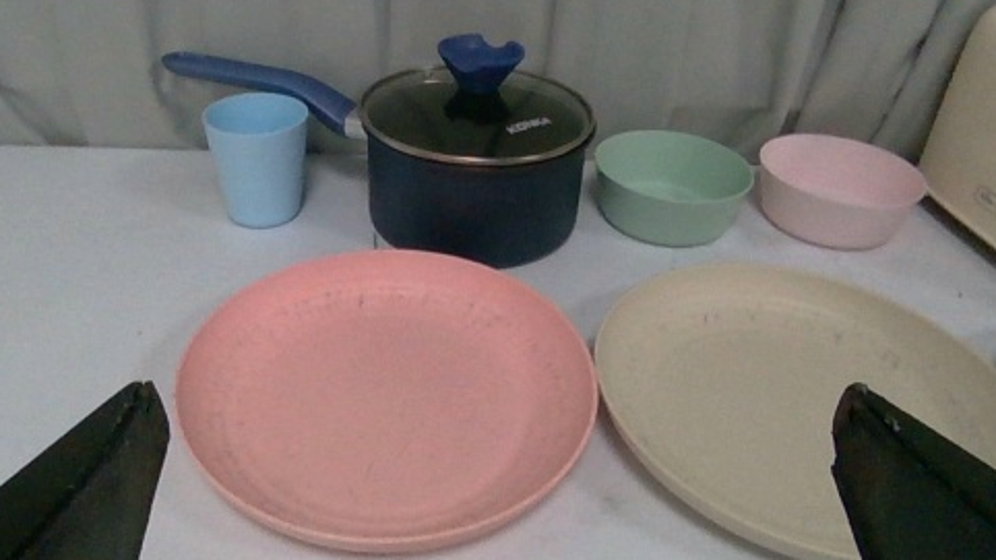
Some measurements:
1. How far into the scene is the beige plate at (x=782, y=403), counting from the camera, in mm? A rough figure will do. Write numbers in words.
four hundred sixty-one millimetres
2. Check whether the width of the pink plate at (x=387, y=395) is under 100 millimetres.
no
